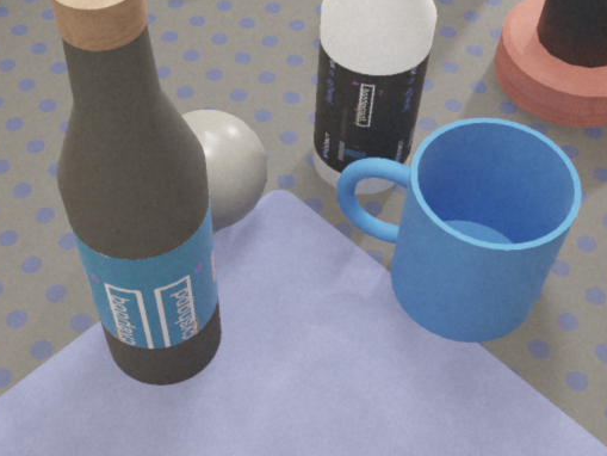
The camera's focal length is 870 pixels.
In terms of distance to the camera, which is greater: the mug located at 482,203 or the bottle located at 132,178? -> mug
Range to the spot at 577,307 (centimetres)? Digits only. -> 48.0
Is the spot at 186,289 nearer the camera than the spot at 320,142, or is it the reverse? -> spot at 186,289
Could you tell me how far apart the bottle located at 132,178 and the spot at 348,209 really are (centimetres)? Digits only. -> 17.1
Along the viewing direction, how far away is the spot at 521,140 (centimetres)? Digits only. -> 44.2
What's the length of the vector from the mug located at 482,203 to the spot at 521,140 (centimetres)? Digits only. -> 5.8
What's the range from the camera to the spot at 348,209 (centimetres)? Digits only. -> 46.8
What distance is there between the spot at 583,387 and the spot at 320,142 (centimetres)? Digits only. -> 19.5
